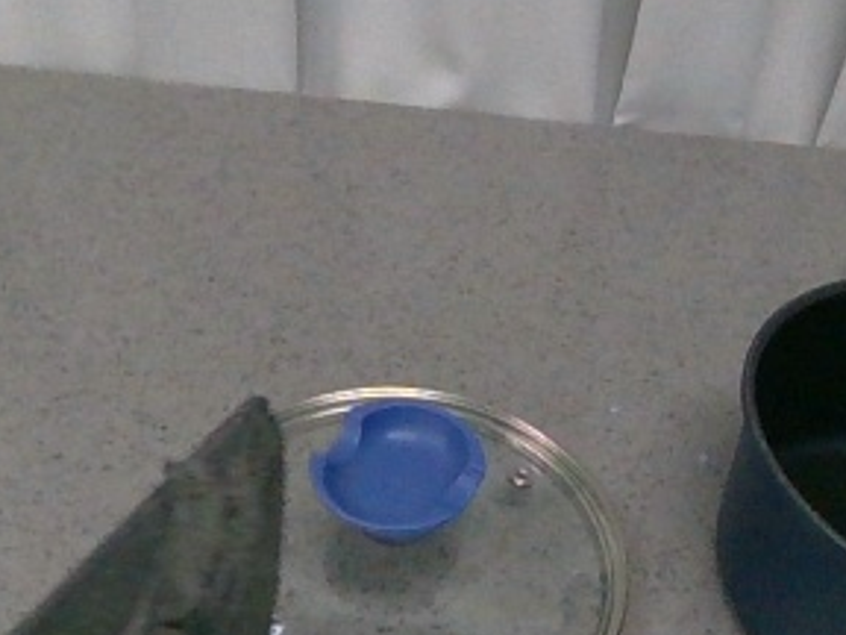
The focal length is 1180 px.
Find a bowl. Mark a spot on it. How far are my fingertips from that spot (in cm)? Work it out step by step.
Where the fingertips would meet: at (575, 436), depth ~ 10.2 cm
Bowl: at (403, 468), depth ~ 41.3 cm
Ahead = object depth - fingertip depth = 41.3 - 10.2 = 31.1 cm
Right of the fingertips ~ -2.9 cm
Down from the fingertips ~ 6.8 cm
Total distance = sqrt(ahead**2 + right**2 + down**2) = sqrt(31.1**2 + (-2.9)**2 + 6.8**2) = 32.0 cm
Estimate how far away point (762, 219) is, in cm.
65.2
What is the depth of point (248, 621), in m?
0.087
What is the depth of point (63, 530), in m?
0.437
